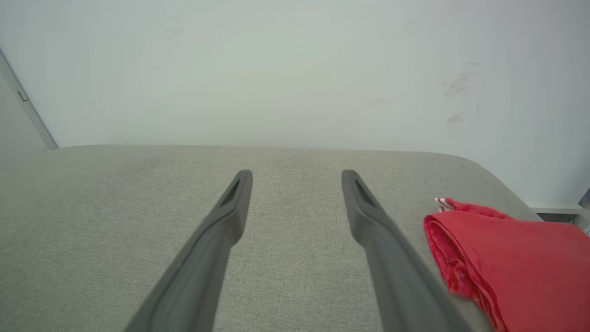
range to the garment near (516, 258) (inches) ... 8.8
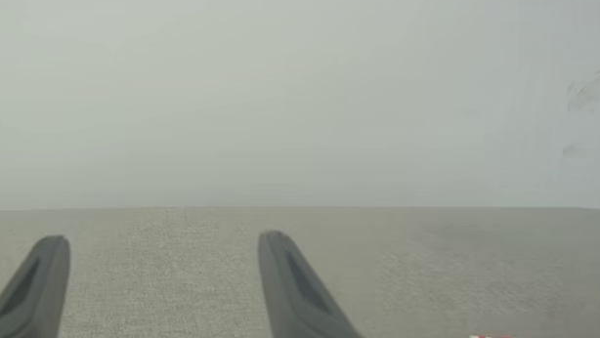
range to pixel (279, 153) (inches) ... 26.7
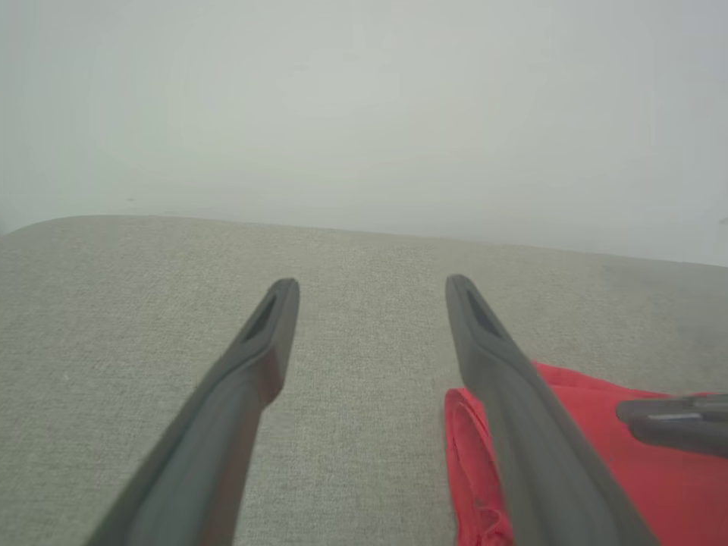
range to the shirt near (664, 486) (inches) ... 8.0
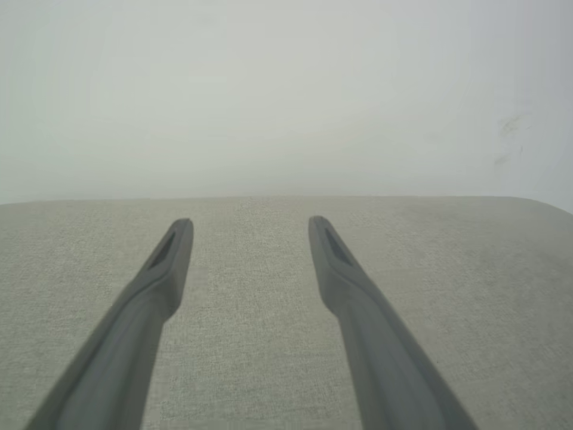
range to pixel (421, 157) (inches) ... 28.2
